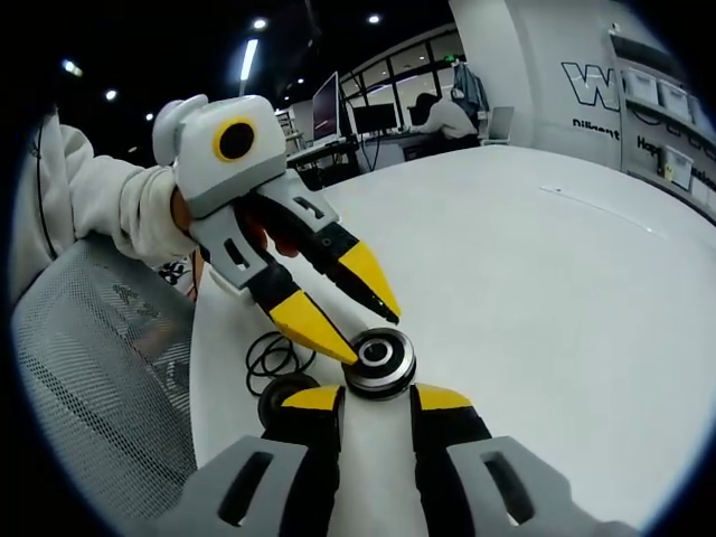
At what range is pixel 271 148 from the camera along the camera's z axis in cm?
12.6

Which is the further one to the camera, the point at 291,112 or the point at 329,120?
the point at 291,112

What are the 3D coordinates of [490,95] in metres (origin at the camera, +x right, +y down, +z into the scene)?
(1.213, -1.787, 1.616)

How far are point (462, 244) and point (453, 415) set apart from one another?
0.637ft

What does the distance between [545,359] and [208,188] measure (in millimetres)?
224

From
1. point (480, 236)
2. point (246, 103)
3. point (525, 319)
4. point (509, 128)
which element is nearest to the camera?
point (246, 103)

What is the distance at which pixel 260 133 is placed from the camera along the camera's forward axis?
0.373 feet

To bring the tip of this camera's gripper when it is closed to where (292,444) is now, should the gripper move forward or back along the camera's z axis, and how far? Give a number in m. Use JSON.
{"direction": "back", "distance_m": 0.068}

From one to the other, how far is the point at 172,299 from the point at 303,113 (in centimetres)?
518.3

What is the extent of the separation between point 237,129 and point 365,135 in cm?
281.1

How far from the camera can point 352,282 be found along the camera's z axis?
131 mm

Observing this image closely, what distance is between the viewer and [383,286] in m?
0.129

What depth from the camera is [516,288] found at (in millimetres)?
164

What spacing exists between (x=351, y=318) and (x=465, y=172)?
459 millimetres

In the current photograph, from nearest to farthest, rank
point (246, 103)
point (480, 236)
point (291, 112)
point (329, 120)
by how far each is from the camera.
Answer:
point (246, 103) < point (480, 236) < point (329, 120) < point (291, 112)

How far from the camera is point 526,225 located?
0.778 ft

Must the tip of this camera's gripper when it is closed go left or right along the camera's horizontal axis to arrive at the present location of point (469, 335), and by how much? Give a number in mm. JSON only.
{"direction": "right", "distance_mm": 62}

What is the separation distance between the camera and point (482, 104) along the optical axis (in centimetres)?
169.5

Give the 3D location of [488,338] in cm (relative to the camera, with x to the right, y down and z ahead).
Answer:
(7.7, 4.1, 13.6)

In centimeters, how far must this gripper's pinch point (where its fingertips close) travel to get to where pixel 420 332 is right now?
4.8

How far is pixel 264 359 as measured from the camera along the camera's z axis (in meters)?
0.161

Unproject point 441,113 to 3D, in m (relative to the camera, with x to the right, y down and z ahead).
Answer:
(0.624, -1.386, 1.622)

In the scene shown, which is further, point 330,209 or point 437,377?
point 330,209

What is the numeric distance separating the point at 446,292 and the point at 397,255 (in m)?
0.076

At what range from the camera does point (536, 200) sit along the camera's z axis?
292 millimetres

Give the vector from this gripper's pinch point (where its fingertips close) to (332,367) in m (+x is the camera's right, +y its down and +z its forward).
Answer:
(-0.027, -0.001, 0.020)

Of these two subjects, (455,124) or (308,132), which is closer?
(455,124)
